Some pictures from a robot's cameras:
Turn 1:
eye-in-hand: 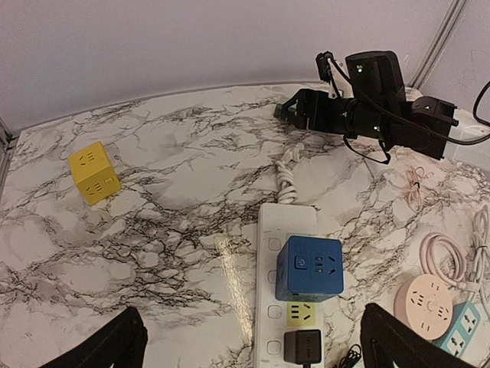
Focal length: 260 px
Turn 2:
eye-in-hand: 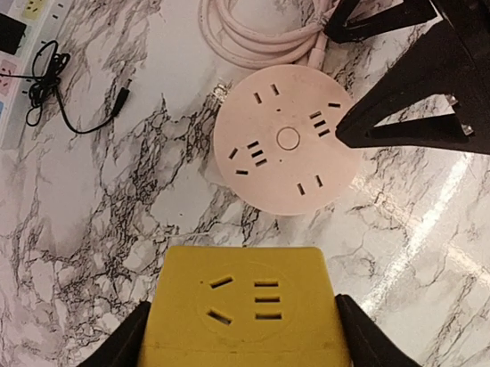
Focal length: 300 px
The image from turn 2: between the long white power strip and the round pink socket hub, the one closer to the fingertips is the round pink socket hub.
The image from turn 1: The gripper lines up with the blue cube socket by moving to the right.
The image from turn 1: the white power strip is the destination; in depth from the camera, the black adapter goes farther
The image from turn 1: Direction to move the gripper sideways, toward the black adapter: right.
